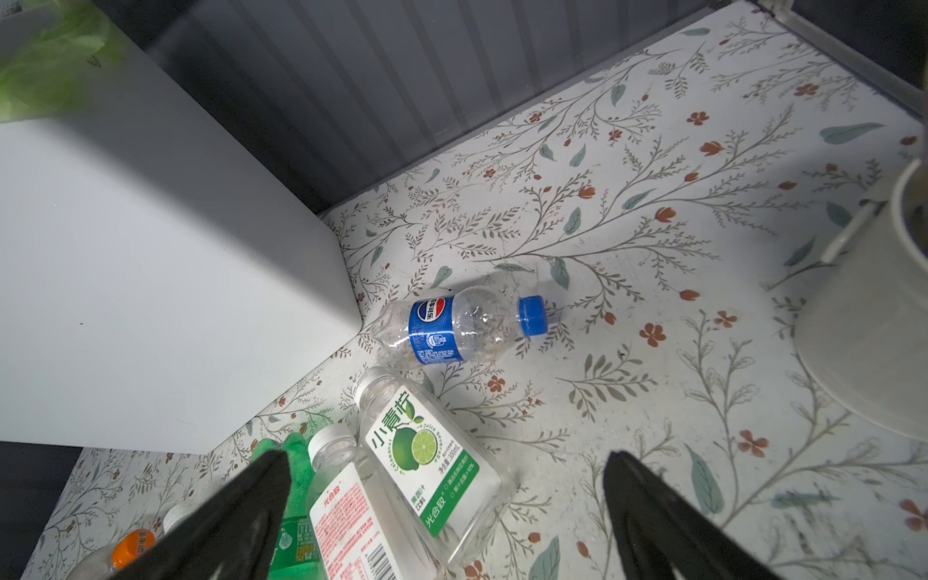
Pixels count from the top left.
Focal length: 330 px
Q1. Tool tip moves 10 centimetres along its heading. Still short of the white cap at pixel column 336, row 431 afterwards?
A1. Yes

Q2. Which way is the white cap at pixel column 336, row 431 from the fingertips, left or right, and how far?
A2. I'd say 9.9 centimetres to the left.

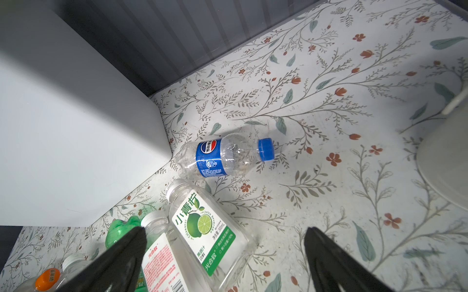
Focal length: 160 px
Q3. Tool tip moves 7 centimetres along its heading. Still short of the white lid at pixel column 77, row 257 afterwards?
A3. Yes

Q4. Which way is the white lid at pixel column 77, row 257 from the fingertips, left or right, and how far?
A4. I'd say 27.5 centimetres to the left.

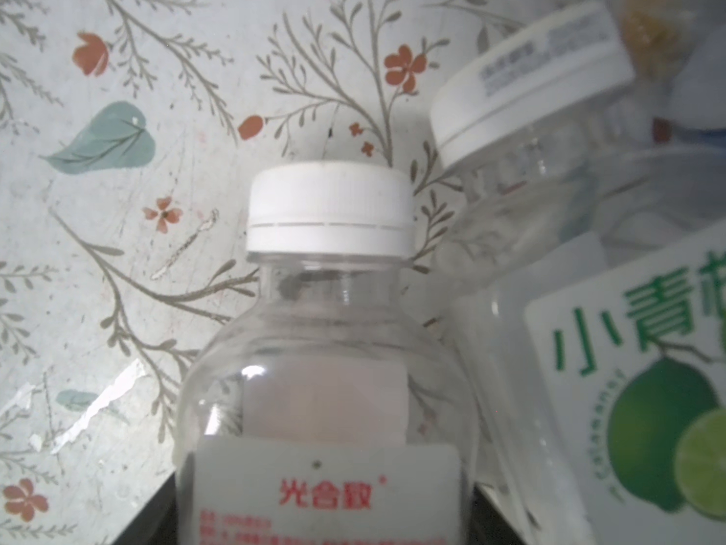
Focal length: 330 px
Q5. Which way is the white cap at pixel column 564, row 61 from the fingertips, left or right, and how far?
A5. I'd say 4.8 centimetres to the right.

